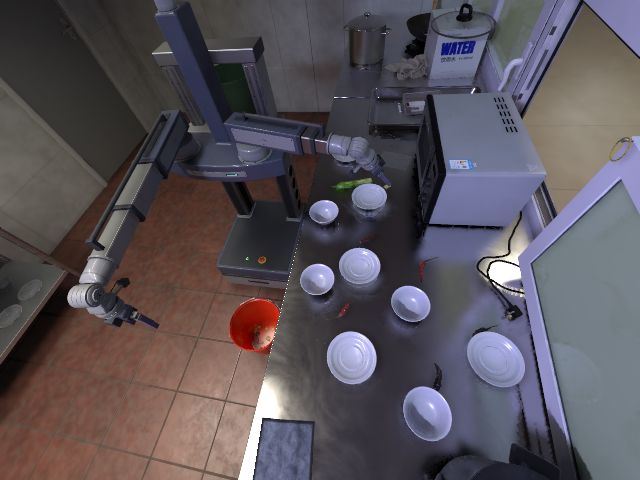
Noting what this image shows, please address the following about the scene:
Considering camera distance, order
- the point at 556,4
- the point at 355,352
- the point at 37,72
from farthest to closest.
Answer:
the point at 37,72
the point at 556,4
the point at 355,352

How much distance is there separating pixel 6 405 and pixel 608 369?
2704 millimetres

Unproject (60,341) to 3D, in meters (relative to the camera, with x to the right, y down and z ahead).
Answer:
(-1.692, 0.662, 1.801)

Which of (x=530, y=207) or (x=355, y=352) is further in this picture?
(x=530, y=207)

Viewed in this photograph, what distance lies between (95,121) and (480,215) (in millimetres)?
3192

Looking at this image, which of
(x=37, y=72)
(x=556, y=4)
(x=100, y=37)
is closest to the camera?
(x=556, y=4)

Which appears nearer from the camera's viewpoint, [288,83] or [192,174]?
[192,174]

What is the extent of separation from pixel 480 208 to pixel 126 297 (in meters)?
2.206

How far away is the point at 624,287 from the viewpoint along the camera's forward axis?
0.494 metres

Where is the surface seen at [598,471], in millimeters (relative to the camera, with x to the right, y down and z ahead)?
(505, 419, 500)

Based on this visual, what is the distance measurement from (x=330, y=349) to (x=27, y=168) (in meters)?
2.662

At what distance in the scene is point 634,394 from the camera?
45.2cm

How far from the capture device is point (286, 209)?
5.733 feet

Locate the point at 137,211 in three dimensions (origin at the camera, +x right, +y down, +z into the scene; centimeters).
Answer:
(-58.5, -9.1, 88.6)

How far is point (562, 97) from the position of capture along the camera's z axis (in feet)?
8.777

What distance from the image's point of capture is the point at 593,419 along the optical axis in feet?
1.721

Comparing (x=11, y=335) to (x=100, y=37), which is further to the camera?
(x=100, y=37)

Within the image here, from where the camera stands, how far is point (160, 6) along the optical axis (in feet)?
2.771

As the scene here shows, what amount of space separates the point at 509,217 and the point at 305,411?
2.971 feet

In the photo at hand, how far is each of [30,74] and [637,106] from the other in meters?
5.007

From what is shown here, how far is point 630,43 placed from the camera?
0.652 meters

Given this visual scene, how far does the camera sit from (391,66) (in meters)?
1.738

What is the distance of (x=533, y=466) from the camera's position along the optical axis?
20.03 inches
